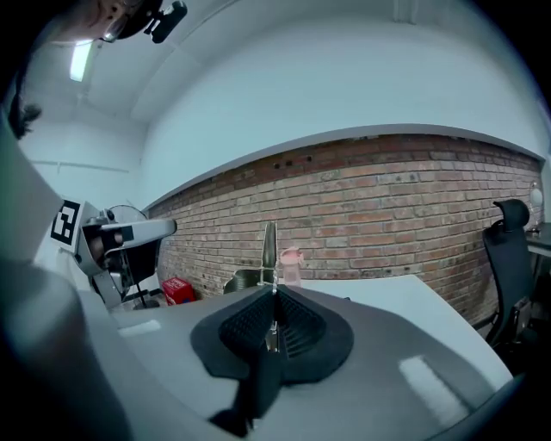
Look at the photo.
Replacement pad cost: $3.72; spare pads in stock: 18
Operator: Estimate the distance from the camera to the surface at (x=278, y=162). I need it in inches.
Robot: I'd estimate 29.9 in.
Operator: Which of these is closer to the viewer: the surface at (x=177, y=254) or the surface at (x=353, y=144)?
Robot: The surface at (x=353, y=144) is closest.
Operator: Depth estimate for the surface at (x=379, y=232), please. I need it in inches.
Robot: 21.7 in, roughly.
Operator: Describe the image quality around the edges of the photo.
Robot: The view is warped by a wide-angle lens, with dark, blurry corners.
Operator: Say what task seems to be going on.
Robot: A gripper handling something above a table.
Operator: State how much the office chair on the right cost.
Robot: Can't tell from the photo.
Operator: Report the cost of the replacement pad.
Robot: The replacement pad costs $3.72.
